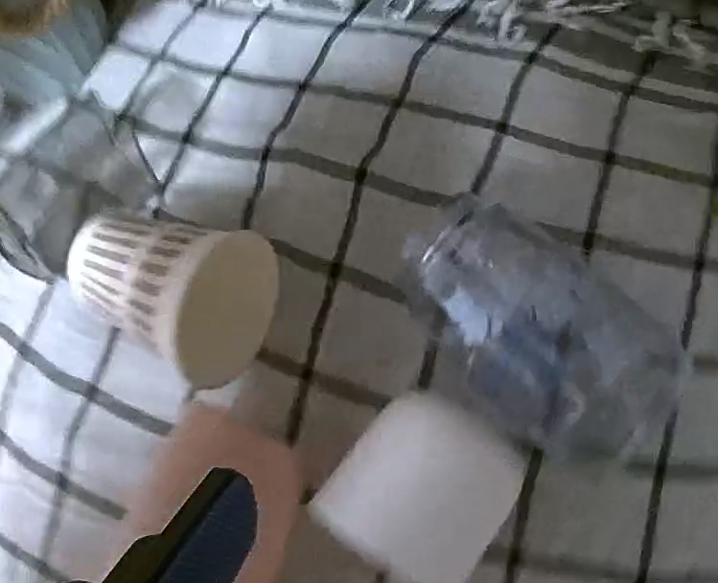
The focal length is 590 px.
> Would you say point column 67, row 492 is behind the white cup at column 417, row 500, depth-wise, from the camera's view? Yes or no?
Yes
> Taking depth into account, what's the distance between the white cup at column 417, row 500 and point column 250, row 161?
0.214 m
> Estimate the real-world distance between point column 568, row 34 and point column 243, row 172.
0.208 m
